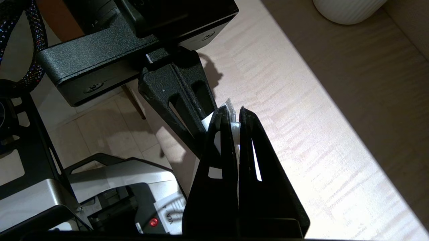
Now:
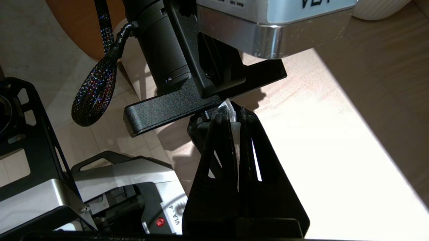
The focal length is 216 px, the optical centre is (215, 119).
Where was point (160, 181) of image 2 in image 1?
[153, 182]
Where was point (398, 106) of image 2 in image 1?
[371, 101]
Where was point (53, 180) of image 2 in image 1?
[48, 180]
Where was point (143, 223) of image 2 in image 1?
[137, 223]
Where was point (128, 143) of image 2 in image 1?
[119, 146]
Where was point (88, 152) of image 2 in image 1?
[79, 155]
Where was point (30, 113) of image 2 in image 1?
[23, 115]
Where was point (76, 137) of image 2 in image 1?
[66, 140]
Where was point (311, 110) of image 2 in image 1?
[295, 106]
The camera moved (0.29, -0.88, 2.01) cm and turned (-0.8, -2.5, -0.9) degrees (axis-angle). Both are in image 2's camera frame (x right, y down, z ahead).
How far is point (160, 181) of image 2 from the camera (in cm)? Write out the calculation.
Same point in image 1: (153, 182)
Lens distortion: small
Without the rotation = (153, 182) rotated by (0.8, 2.5, 0.9) degrees = (162, 177)
Parallax in y = 177 − 181 = -4 px, too small to triangulate
Depth by eye ≈ 72.9 cm
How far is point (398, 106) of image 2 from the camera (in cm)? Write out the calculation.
Same point in image 1: (371, 101)
Lens distortion: small
Without the rotation = (371, 101) rotated by (0.8, 2.5, 0.9) degrees = (386, 100)
Parallax in x = 386 − 398 = -12 px
Pixels from centre = 386 − 215 = 171 px
Depth = (focal length × move right − pixels from centre × move ahead) / parallax = (216 × 0.29 − 171 × 2.01) / (-12) = (62.64 − 343.71) / (-12) = -281.07 / (-12) = 23.4 cm
